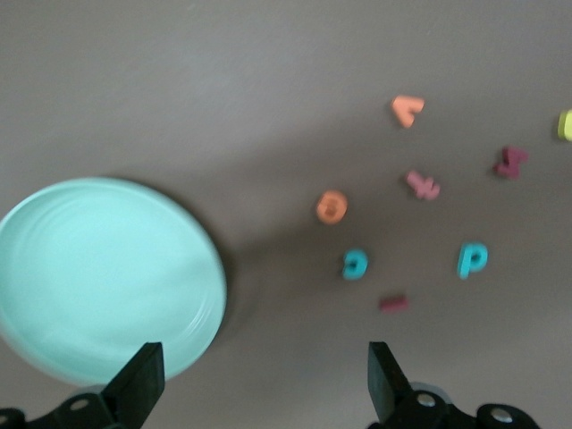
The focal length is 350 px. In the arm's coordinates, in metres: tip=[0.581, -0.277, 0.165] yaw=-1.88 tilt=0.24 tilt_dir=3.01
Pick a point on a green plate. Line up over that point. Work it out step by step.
Green plate: at (110, 270)
Where the gripper would land: (269, 230)
Error right in the image ≈ -0.145 m
Error up in the image ≈ -0.029 m
Image right, in the arm's axes = (cos(yaw), sin(yaw)) = (cos(-1.88), sin(-1.88)) = (-0.304, -0.953)
Image up, in the arm's axes = (-sin(yaw), cos(yaw)) = (0.953, -0.304)
Move = error right * image right + error up * image up = -0.145 * (-0.304, -0.953) + (-0.029) * (0.953, -0.304) = (0.016, 0.147) m
New position = tip + move = (0.581, -0.277) + (0.016, 0.147) = (0.597, -0.130) m
Distance to move = sqrt(0.016^2 + 0.147^2) = 0.148 m
Already lined up (within 0.02 m)? 0.148 >= 0.02, so no
